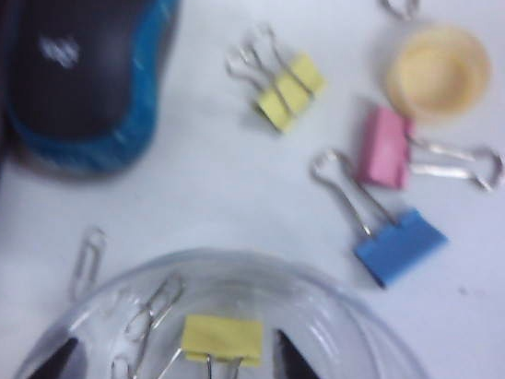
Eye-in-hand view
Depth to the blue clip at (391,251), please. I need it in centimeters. I'd say 14.1 cm.
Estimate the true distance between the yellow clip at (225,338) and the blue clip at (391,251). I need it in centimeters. Looks like 6.3 cm.
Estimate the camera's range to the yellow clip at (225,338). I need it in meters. The yellow clip at (225,338) sits about 0.142 m away.
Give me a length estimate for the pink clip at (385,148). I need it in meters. I'd put the pink clip at (385,148) at 0.026 m.
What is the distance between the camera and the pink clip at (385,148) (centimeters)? Approximately 14.5 cm.
